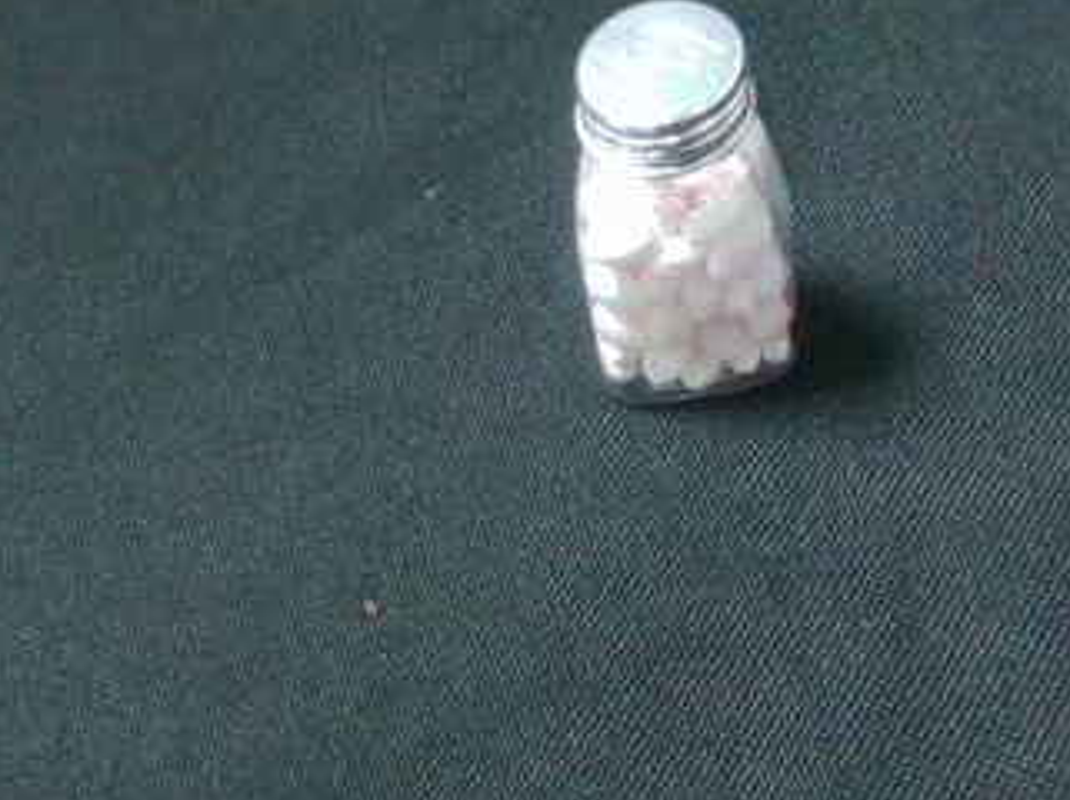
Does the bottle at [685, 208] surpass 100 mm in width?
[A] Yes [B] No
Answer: [B] No
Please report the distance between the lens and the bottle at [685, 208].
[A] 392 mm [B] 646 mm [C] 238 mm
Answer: [A] 392 mm
